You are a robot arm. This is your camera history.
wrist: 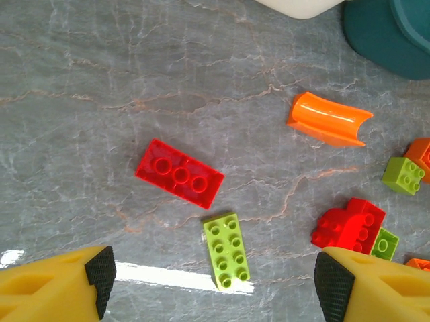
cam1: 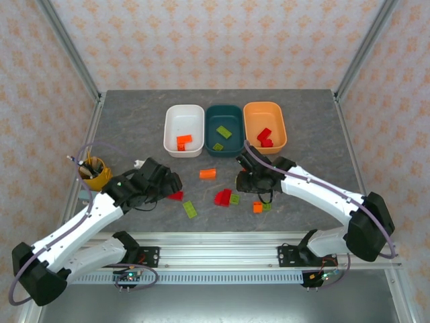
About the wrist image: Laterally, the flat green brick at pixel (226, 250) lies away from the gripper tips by 10 millimeters to the right.
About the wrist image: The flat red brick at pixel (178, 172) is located 119 millimeters from the end effector's fingertips.
